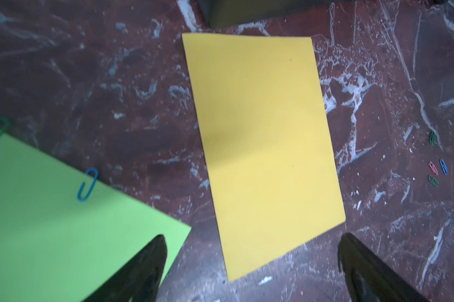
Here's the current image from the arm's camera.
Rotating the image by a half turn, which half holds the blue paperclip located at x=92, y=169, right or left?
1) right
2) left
1
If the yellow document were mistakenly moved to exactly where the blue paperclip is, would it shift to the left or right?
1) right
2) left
2
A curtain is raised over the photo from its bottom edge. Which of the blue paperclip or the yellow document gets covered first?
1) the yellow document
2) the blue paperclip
2
